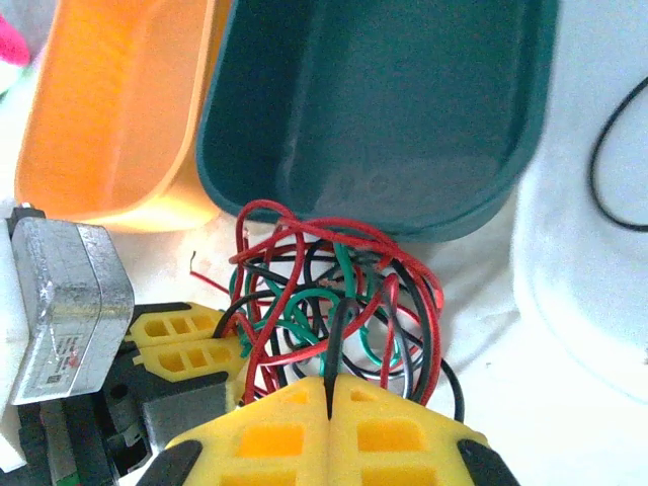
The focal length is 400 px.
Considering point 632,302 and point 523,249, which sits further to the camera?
point 523,249

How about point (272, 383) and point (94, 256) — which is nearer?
point (94, 256)

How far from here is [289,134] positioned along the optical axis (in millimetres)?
264

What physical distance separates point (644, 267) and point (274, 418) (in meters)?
0.179

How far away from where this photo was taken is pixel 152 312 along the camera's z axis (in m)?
0.189

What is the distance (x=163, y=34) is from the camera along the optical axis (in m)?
0.349

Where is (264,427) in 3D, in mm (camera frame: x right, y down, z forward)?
(-11, 32, 71)

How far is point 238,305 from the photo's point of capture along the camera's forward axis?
18.5 centimetres

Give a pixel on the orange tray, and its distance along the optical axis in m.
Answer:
(100, 122), 0.330 m

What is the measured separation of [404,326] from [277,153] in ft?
0.446

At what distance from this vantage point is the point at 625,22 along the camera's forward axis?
196 millimetres

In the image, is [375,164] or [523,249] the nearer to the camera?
[523,249]

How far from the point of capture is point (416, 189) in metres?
0.222

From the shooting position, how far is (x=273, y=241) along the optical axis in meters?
0.171

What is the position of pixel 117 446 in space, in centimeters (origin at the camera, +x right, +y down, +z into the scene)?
(-8.5, 8.2, 16.2)

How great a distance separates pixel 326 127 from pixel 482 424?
0.190 meters

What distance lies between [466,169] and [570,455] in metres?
0.140

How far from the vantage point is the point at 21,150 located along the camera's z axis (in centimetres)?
28.2

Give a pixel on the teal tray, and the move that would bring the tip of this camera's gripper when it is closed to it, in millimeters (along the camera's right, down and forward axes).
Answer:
(385, 111), offset (36, -117, 148)
